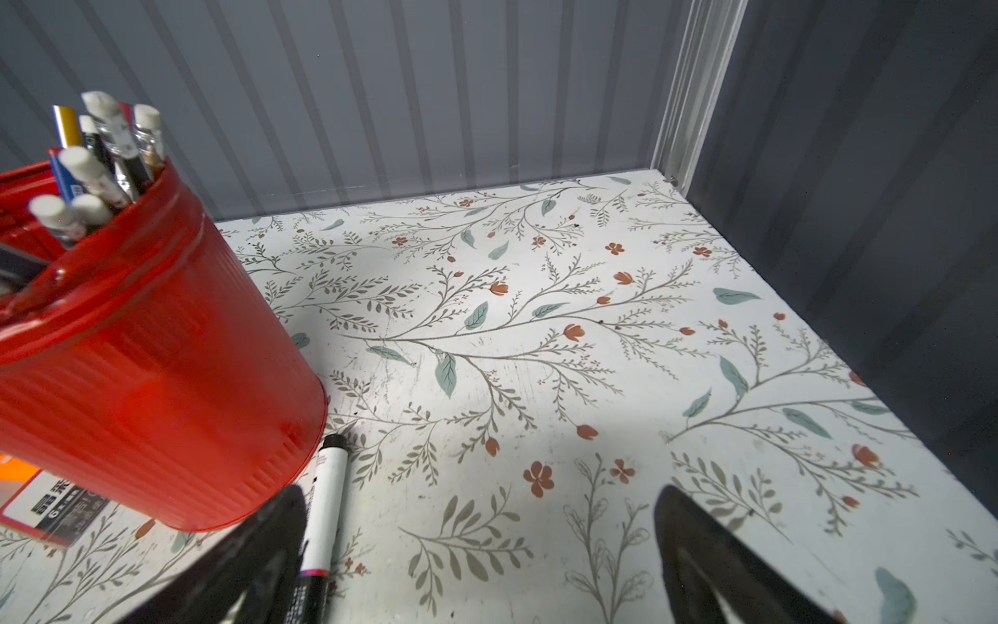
- sideways offset the black marker seen at (326, 496) vs gripper
In millimetres, please. Roughly is fine.
- Left: 79 mm
- How much further along its pointing direction must the tool tip go to reach the level of the black marker seen at (326, 496)? In millimetres, please. Roughly is fine.
- 60 mm
